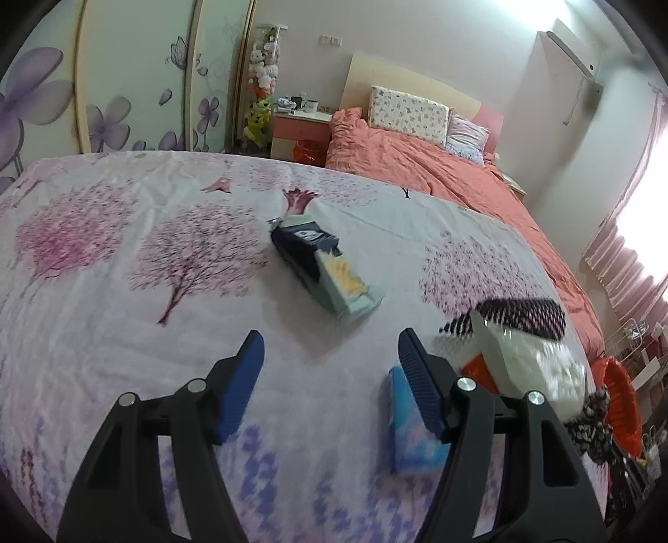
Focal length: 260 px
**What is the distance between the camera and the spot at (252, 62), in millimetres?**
1366 mm

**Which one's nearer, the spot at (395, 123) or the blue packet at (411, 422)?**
the blue packet at (411, 422)

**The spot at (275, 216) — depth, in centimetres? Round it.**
26 cm

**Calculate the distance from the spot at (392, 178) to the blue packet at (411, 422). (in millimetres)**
1078 mm

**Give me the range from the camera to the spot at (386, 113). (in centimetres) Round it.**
160 cm

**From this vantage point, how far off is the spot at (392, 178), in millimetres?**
1056 mm

